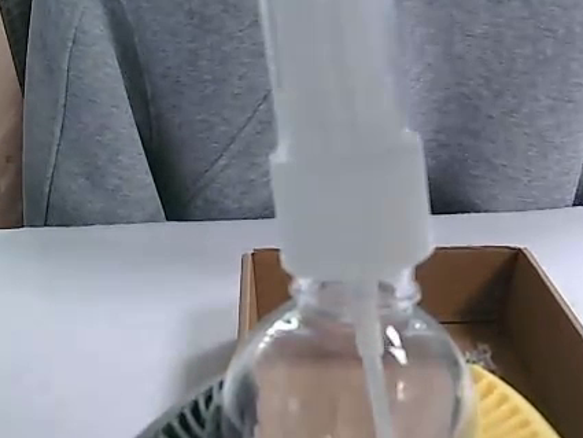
Operator: What is the distance between pixel (x=557, y=356) and pixel (x=528, y=320), measured point to point?
a. 35 mm
b. 21 mm
c. 58 mm
d. 98 mm
Robot: a
Operator: Which one is farther, camera-wise: pixel (x=147, y=374) or pixel (x=255, y=176)?
a. pixel (x=147, y=374)
b. pixel (x=255, y=176)
Robot: b
Operator: What's the depth to pixel (x=557, y=356)?
a. 175 mm
b. 316 mm
Robot: b
Operator: Need depth of pixel (x=191, y=21) from the camera.
a. 239 mm
b. 423 mm
c. 135 mm
Robot: b
